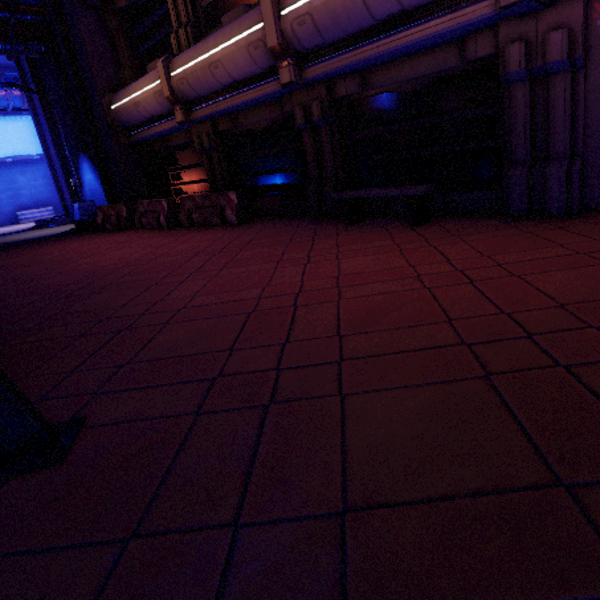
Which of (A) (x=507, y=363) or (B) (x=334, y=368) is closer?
(A) (x=507, y=363)

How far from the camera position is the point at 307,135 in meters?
9.88

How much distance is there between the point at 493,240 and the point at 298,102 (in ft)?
20.5

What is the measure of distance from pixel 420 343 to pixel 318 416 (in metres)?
1.03

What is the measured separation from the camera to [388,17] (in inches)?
270

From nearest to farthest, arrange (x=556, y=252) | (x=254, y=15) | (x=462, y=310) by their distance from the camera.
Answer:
(x=462, y=310) → (x=556, y=252) → (x=254, y=15)

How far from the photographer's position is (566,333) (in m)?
2.75

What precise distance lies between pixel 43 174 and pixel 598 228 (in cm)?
3680

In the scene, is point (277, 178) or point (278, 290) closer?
point (278, 290)

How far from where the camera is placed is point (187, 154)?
50.5 ft

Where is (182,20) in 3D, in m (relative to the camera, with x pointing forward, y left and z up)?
(12.23, 3.31, 8.00)

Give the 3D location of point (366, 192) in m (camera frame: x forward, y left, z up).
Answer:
(7.84, -1.27, 2.03)

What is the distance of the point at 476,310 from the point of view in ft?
11.1

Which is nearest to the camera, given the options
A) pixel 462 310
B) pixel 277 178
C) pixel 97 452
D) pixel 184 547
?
pixel 184 547

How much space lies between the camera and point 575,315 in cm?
296

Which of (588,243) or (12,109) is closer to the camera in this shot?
(588,243)

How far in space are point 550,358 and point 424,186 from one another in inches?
207

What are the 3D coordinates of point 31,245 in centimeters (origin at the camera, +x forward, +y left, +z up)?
(1480, 872, 181)

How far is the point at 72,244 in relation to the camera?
13.2 metres

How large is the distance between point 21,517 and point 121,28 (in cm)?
1783

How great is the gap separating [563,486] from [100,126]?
19.5m

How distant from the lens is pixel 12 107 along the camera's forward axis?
31.3 metres

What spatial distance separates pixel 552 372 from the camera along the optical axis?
234 centimetres
